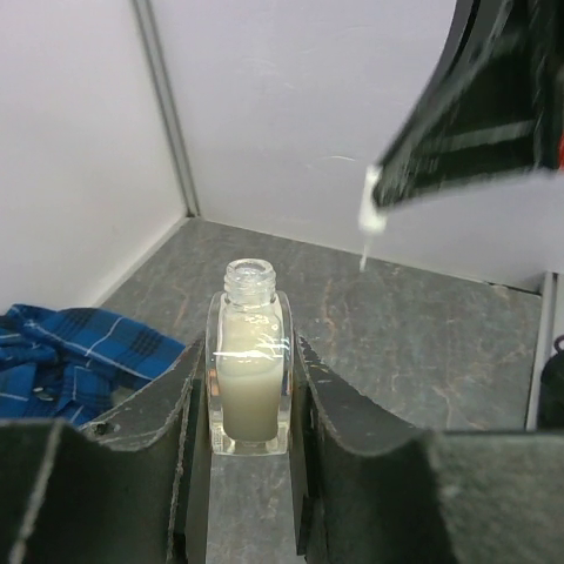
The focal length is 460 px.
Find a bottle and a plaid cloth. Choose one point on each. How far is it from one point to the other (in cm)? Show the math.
Bottle: pixel (249, 328), depth ≈ 10.9 cm
Plaid cloth: pixel (31, 361), depth ≈ 63.1 cm
Offset in the image plane ≈ 32.6 cm
Depth offset = 63.1 − 10.9 = 52.2 cm
Distance = √(offset in the image plane² + depth offset²) = √(32.6² + 52.2²) = 61.5 cm
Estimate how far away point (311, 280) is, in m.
0.839
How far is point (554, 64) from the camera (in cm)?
19.7
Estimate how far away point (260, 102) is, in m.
0.827
